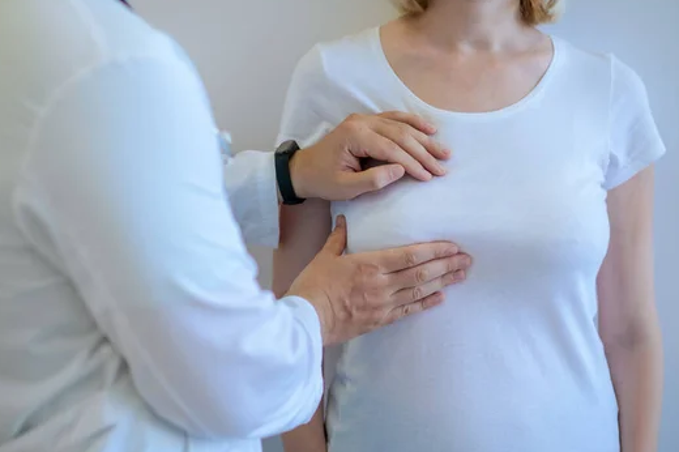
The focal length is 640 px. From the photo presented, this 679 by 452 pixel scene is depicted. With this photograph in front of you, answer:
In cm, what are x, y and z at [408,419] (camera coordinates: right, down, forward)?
(10, 29, 97)

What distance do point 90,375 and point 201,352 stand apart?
0.42ft

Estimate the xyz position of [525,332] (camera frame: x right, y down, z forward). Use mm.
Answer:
(275, 157, 959)

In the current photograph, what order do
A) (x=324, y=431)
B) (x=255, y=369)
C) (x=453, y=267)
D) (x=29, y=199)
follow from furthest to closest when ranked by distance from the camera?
(x=324, y=431) > (x=453, y=267) > (x=255, y=369) > (x=29, y=199)

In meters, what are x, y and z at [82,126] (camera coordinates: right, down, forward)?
(-0.19, -0.07, 0.47)

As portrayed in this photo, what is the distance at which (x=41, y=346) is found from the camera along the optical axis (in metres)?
0.56

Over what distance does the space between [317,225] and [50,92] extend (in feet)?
2.19

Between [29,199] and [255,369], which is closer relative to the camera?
[29,199]

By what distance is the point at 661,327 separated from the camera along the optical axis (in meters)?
1.30

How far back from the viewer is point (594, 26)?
1.23m

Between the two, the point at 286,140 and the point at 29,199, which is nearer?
the point at 29,199

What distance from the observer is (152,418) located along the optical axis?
604mm

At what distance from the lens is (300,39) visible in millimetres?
1237

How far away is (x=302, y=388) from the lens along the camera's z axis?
0.65m

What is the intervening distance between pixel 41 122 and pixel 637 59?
1.12 m

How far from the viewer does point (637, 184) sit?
106 centimetres

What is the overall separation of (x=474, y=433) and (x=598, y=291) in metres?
0.37

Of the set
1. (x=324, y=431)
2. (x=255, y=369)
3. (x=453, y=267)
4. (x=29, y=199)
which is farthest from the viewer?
(x=324, y=431)

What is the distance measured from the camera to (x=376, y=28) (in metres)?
1.11

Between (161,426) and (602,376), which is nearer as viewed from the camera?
(161,426)

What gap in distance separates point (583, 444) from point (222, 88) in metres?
0.89

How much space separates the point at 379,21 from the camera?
1.25m

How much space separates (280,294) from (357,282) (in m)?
0.30
